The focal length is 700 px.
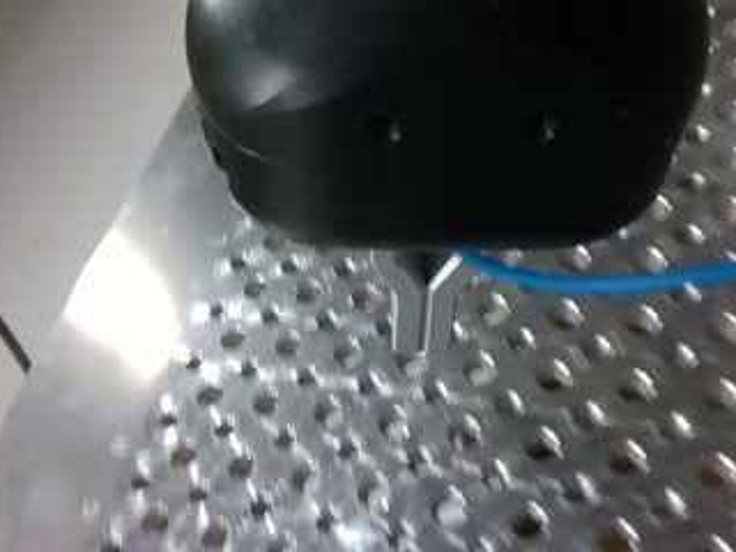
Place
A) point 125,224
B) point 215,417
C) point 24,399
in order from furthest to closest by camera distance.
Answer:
point 125,224 → point 24,399 → point 215,417

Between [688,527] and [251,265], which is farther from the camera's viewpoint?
[251,265]

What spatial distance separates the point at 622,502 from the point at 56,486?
16.5 cm

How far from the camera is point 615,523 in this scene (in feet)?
0.54

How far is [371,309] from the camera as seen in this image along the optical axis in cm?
21.9

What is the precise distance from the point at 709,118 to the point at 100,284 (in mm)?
215

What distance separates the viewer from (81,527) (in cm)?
20.4

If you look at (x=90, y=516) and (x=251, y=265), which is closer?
(x=90, y=516)

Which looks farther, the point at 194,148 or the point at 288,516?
the point at 194,148

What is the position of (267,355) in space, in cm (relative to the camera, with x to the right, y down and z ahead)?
(-3.2, 2.5, 22.0)

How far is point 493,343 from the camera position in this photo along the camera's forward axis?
0.656 ft

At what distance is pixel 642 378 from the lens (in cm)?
18.3

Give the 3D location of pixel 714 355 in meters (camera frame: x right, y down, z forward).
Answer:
(0.089, 0.021, 0.180)

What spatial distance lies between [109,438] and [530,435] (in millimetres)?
130

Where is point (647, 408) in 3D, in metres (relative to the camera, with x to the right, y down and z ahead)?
(0.071, 0.034, 0.178)

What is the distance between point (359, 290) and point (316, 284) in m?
0.02

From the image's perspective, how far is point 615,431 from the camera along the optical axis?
0.18 metres

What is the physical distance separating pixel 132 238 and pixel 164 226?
13 mm

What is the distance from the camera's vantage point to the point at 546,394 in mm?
188

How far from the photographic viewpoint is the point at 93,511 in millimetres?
206

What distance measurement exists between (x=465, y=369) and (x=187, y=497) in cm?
8.8

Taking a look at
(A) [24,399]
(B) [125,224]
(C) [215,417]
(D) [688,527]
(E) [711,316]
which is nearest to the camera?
(D) [688,527]

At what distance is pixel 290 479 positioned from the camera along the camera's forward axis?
194 millimetres
